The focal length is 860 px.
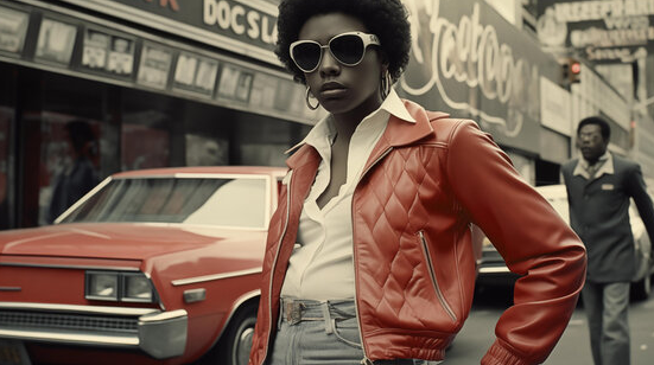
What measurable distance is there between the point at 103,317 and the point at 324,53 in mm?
3121

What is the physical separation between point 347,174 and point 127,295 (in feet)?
9.72

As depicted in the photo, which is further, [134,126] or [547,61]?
[547,61]

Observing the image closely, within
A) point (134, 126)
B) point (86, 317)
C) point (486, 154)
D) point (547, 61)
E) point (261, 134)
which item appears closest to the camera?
point (486, 154)

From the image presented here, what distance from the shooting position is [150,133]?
45.5ft

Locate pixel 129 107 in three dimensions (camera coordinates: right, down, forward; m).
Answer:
(-3.05, -1.17, 13.31)

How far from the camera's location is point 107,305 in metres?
4.73

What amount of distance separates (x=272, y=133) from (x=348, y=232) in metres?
14.2

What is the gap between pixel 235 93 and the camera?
1303 cm

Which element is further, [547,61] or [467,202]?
[547,61]

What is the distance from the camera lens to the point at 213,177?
6.29 meters

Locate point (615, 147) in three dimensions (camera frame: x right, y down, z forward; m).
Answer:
(17.71, -2.15, 52.13)

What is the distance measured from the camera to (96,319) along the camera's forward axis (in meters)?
4.74

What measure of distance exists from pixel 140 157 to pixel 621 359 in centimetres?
985

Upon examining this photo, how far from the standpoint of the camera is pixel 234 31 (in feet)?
42.1

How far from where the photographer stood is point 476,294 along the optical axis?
11613 millimetres

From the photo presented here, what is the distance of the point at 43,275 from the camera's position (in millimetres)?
4845

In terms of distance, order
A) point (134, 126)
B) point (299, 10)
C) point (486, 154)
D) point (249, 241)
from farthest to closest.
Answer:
point (134, 126) → point (249, 241) → point (299, 10) → point (486, 154)

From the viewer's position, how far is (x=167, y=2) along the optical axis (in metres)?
11.4

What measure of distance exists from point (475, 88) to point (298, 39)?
873 inches

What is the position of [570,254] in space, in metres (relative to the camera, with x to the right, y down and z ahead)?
(0.52, 0.15, 1.81)

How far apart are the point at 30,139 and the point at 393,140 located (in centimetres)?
1039

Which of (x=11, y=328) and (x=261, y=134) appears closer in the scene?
(x=11, y=328)
